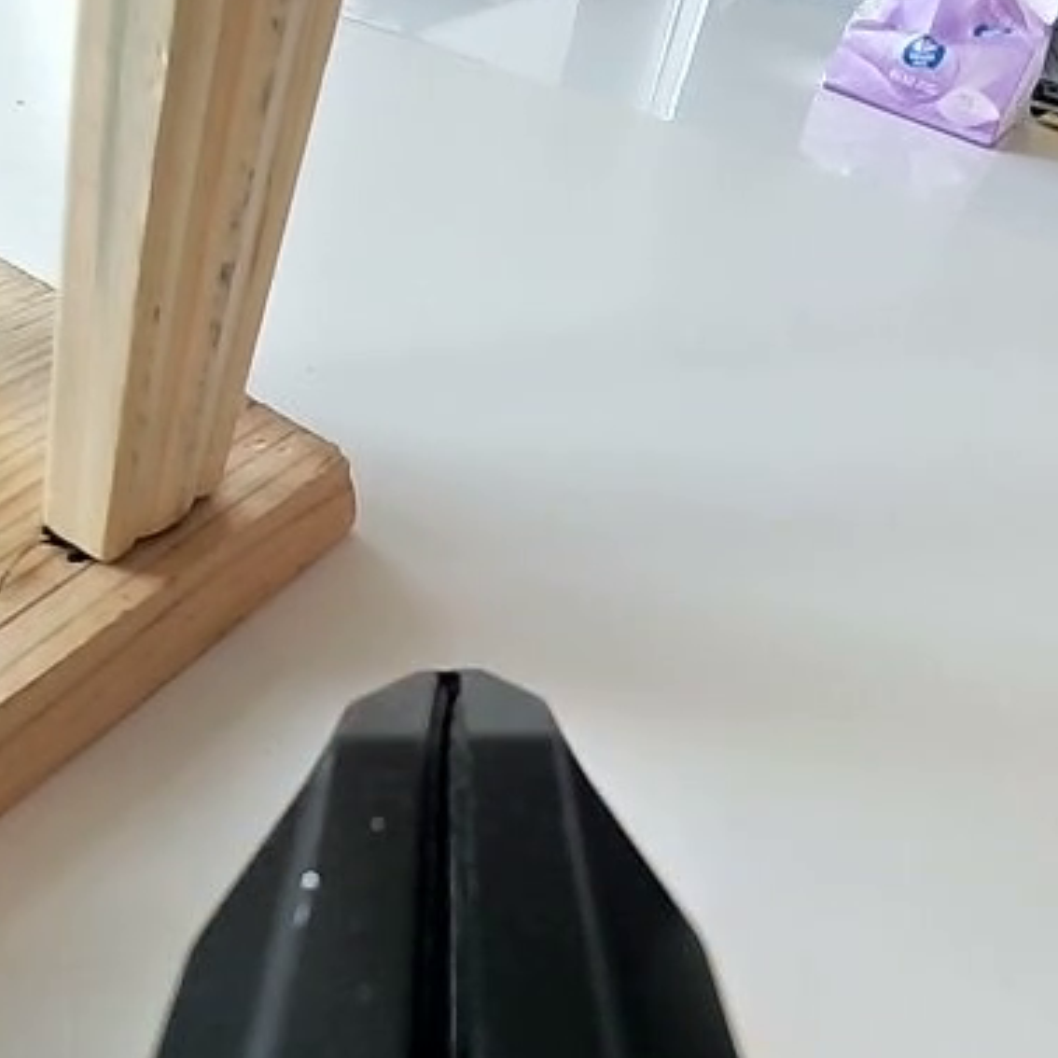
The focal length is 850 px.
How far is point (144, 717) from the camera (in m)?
0.176
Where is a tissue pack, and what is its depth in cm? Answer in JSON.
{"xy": [944, 54], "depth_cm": 51.9}
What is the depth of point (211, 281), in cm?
14.3
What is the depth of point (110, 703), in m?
0.171
